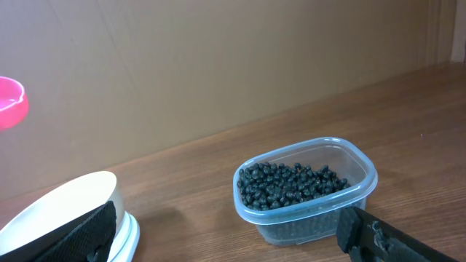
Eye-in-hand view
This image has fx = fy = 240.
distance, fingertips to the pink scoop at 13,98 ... 12.5 in
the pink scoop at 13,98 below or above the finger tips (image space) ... above
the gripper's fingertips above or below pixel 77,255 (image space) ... above
